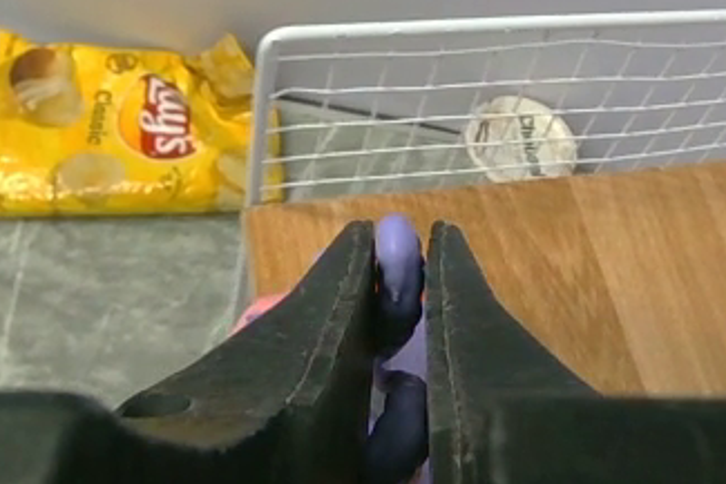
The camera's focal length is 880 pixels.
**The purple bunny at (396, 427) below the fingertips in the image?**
yes

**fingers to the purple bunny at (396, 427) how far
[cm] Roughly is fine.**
roughly 4 cm

